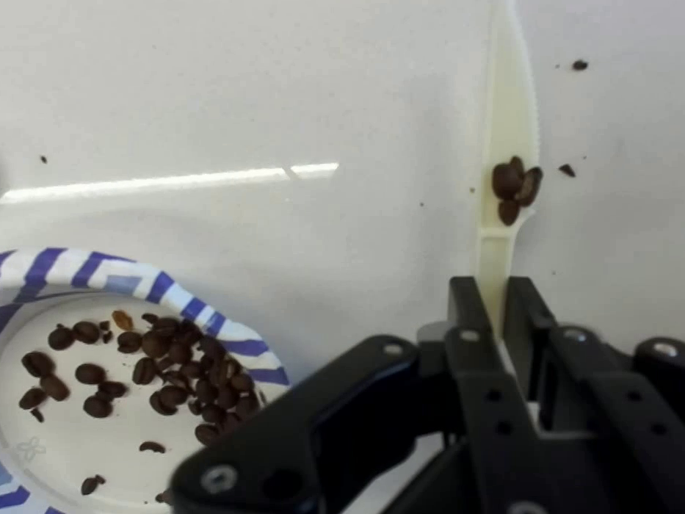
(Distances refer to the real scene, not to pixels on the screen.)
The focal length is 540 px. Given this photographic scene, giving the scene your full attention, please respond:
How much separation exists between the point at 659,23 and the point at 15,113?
21.1cm

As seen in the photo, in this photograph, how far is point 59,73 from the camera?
18.2 centimetres

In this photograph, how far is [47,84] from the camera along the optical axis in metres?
0.183

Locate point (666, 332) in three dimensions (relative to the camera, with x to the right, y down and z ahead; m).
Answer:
(0.124, 0.029, 0.196)

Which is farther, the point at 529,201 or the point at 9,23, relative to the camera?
the point at 9,23

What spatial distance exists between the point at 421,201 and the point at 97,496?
17.8cm

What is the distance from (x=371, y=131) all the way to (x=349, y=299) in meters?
0.062

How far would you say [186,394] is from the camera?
21.1cm

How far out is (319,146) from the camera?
18.4 centimetres

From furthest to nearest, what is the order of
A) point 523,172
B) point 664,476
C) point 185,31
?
1. point 185,31
2. point 523,172
3. point 664,476

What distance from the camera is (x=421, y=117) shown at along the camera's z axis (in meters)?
0.178

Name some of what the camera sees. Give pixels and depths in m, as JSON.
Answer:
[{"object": "blade", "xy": [510, 103], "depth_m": 0.145}]

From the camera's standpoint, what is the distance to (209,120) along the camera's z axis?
18.3 centimetres

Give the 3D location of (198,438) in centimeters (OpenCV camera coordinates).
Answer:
(-5.6, 7.1, 21.5)

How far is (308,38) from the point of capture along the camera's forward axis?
174 millimetres

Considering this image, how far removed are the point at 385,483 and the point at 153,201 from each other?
0.469 feet

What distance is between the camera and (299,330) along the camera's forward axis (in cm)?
20.4

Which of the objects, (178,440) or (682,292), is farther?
(178,440)
